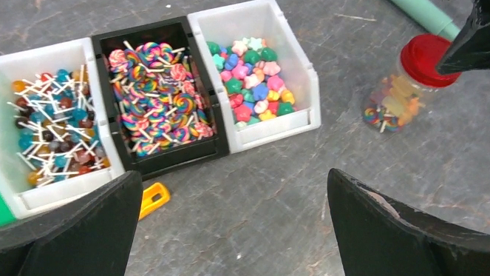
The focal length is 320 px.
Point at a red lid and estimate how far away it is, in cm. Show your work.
Pixel: (423, 52)
Edge pixels: (420, 34), (437, 87)
Apparent size = √((437 - 420)² + (87 - 34)²) = 56 px
Physical size ≈ 6.2 cm
Distance from the camera = focal length × physical size / apparent size = 320 × 6.2 / 56 = 35.4 cm
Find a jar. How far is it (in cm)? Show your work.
Pixel: (403, 92)
Edge pixels: (394, 68), (428, 102)
Apparent size = √((428 - 394)² + (102 - 68)²) = 48 px
Physical size ≈ 5.6 cm
Distance from the camera = focal length × physical size / apparent size = 320 × 5.6 / 48 = 37.3 cm
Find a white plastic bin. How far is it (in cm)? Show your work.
Pixel: (251, 18)
Edge pixels: (239, 4), (281, 138)
Apparent size = √((281 - 239)² + (138 - 4)²) = 140 px
Physical size ≈ 18.4 cm
Distance from the camera = focal length × physical size / apparent size = 320 × 18.4 / 140 = 42.1 cm
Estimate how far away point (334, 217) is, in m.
0.137
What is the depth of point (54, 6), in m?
0.508
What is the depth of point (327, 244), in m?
0.368
